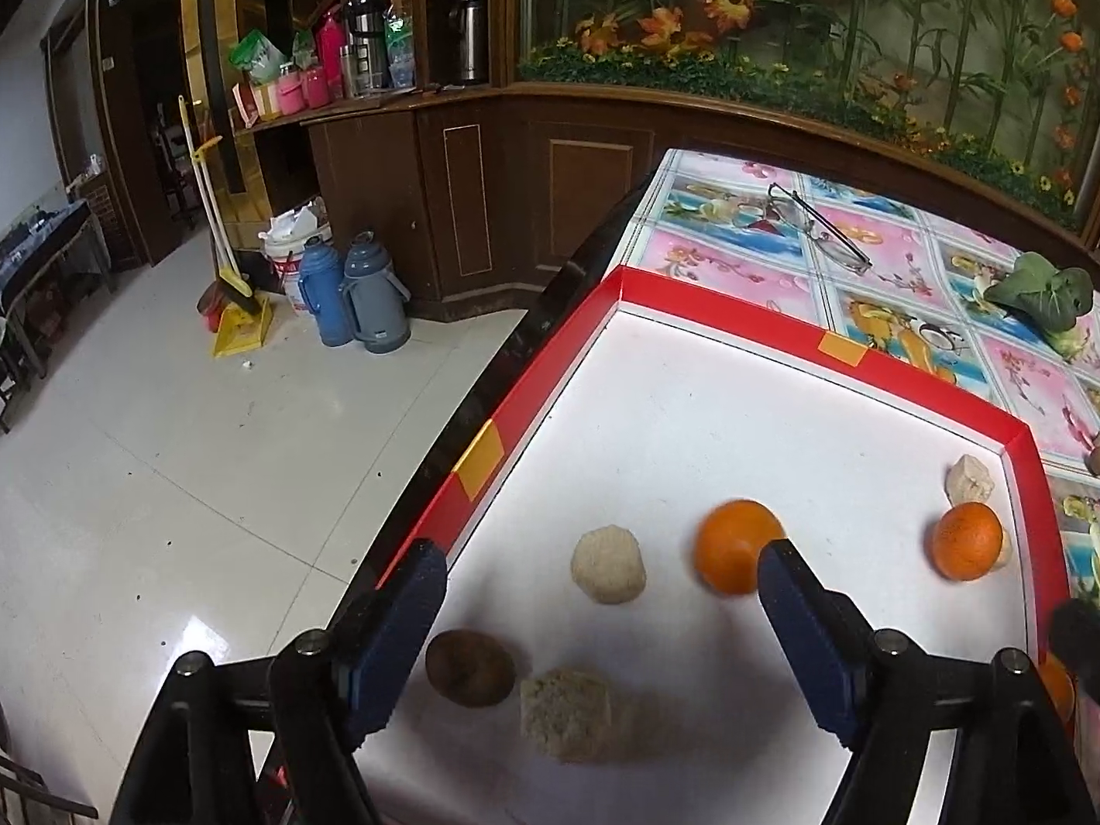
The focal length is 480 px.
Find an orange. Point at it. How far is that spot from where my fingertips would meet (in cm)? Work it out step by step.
Where the fingertips would meet: pixel (601, 541), depth ~ 13.1 cm
Orange: pixel (732, 547), depth ~ 13.2 cm
Ahead = object depth - fingertip depth = 13.2 - 13.1 = 0.1 cm
Right of the fingertips ~ 3.8 cm
Down from the fingertips ~ 0.3 cm
Distance = sqrt(ahead**2 + right**2 + down**2) = sqrt(0.1**2 + 3.8**2 + 0.3**2) = 3.8 cm
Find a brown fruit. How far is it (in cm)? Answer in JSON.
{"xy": [469, 669], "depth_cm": 10.8}
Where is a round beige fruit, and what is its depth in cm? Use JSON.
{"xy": [610, 563], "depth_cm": 13.6}
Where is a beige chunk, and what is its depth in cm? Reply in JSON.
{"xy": [568, 714], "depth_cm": 9.9}
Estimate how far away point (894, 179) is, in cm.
90.2
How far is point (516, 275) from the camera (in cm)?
142.2
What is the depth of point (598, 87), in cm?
95.5
